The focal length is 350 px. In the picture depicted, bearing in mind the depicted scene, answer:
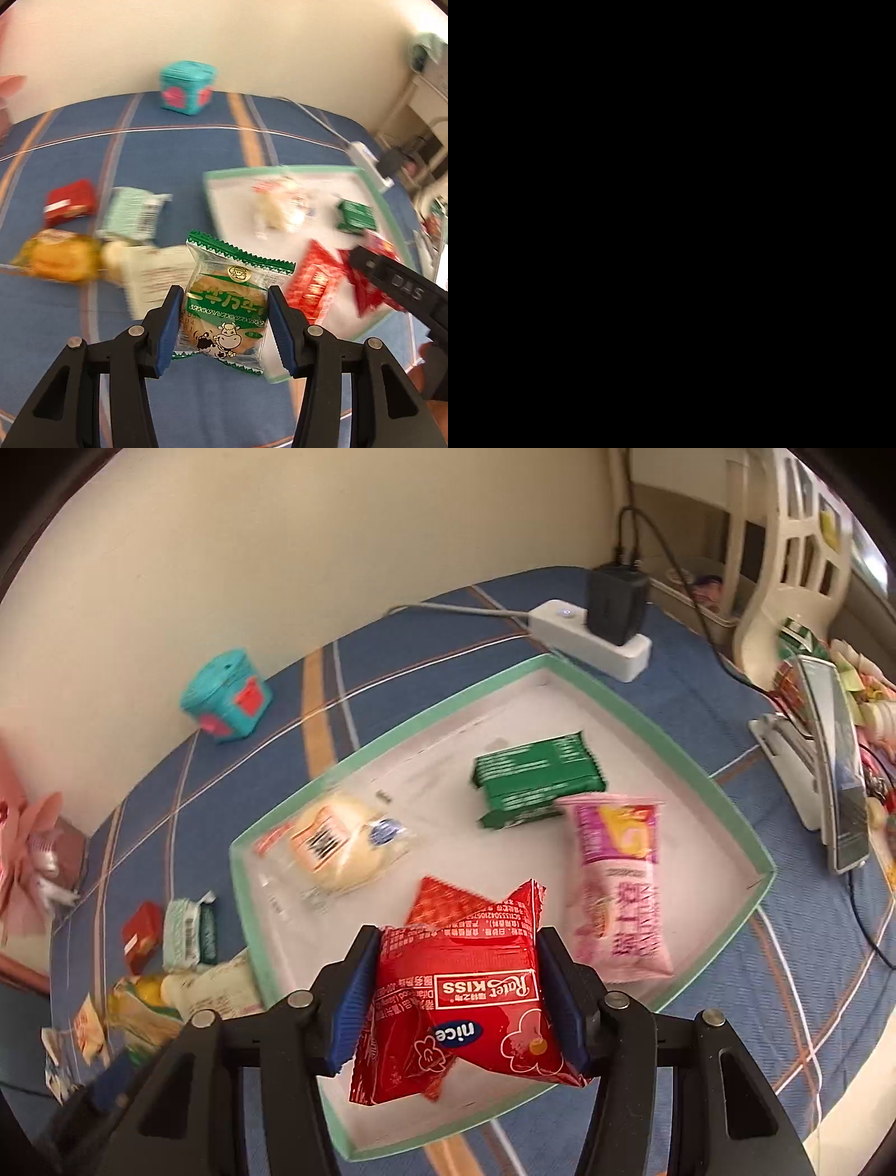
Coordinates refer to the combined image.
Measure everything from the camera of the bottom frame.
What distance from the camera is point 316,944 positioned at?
0.207m

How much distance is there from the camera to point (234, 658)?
0.279 meters

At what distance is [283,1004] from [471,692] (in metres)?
0.233

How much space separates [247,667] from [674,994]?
18.26 inches

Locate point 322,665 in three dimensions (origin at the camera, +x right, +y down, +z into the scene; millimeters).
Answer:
(-157, -212, 355)

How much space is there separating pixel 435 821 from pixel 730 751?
9.59 inches

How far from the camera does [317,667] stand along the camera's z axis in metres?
0.358

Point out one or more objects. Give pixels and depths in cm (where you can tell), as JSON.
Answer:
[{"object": "red Rater Kiss packet", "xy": [465, 1002], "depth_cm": 8.2}, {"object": "pink packet", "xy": [619, 885], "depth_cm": 14.6}, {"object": "power strip", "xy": [588, 638], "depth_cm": 24.8}, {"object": "green packet", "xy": [532, 779], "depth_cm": 19.4}, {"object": "phone stand", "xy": [835, 762]}, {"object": "bun packet", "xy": [336, 849], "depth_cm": 17.9}]

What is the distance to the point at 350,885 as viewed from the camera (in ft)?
0.636

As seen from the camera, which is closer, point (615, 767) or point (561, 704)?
point (615, 767)

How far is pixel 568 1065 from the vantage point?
0.251 feet

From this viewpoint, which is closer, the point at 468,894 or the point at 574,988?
the point at 574,988

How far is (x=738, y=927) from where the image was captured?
0.129 m

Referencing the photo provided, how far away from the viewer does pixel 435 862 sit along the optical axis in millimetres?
215

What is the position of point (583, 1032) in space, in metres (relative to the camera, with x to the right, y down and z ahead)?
(0.029, 0.043, 0.066)

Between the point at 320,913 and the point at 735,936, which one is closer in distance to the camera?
the point at 735,936

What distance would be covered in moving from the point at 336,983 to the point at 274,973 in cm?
14.6

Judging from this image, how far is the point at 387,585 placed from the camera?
1.143ft
